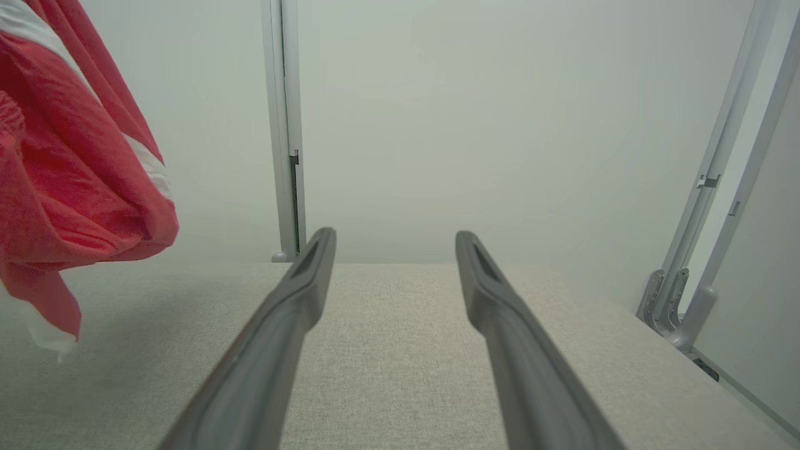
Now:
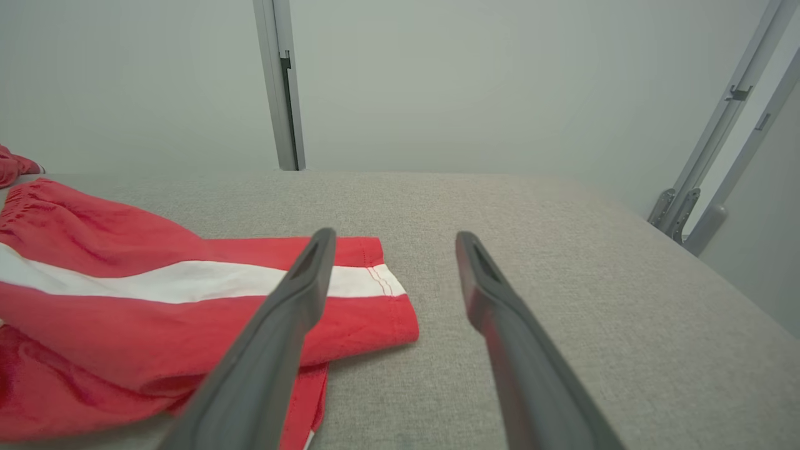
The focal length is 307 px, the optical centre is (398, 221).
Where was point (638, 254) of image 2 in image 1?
[625, 357]
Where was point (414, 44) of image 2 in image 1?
[410, 146]
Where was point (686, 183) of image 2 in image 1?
[673, 264]
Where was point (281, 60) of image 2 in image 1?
[290, 157]
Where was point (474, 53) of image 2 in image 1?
[463, 153]
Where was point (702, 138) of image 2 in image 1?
[681, 222]
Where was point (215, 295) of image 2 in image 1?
hidden
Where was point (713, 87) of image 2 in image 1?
[684, 177]
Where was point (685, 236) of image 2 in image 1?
[681, 315]
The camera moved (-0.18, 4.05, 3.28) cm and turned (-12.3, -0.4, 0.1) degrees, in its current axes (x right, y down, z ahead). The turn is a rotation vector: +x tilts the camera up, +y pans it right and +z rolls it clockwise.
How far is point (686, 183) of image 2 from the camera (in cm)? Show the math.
Same point in image 1: (673, 264)
Lens distortion: too large to triangulate
Estimated depth ~ 78.8 cm
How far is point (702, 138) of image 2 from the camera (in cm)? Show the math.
Same point in image 1: (681, 222)
Lens distortion: too large to triangulate
Estimated depth ~ 73.1 cm
